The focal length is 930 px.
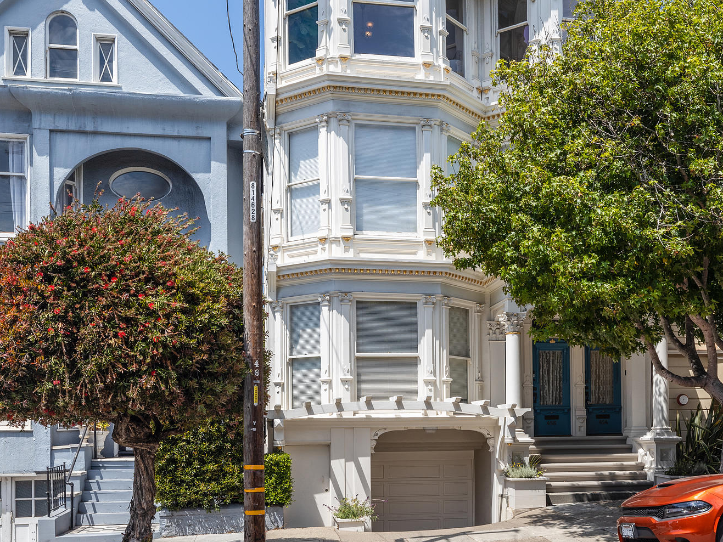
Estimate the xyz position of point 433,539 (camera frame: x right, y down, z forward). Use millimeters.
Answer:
(1086, 3988, 13920)

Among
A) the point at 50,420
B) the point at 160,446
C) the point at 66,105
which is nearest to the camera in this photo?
the point at 50,420

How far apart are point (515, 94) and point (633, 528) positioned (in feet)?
21.5

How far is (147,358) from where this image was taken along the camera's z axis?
424 inches

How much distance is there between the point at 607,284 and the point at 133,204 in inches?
242

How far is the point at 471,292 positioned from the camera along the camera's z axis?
61.3ft

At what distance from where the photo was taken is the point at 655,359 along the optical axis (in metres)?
13.3

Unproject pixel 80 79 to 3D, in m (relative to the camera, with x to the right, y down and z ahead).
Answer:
(-5.75, -3.95, 19.43)

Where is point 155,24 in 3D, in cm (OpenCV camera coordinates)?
(-429, -515, 1958)

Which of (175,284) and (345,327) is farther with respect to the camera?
(345,327)

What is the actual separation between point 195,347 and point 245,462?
1522 mm

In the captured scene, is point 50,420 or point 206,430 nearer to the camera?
point 50,420

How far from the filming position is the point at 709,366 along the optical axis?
12.9 metres

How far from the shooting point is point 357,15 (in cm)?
1813

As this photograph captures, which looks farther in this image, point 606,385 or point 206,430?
point 606,385

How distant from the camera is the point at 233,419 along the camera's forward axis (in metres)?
13.5

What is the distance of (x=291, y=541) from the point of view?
14571mm

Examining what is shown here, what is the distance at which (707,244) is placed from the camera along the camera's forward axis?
11066mm

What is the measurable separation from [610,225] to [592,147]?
1311mm

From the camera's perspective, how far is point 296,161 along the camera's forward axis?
18.4 m

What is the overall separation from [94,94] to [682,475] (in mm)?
13776

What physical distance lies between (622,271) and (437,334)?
6.83 m

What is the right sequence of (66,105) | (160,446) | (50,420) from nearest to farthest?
(50,420), (160,446), (66,105)
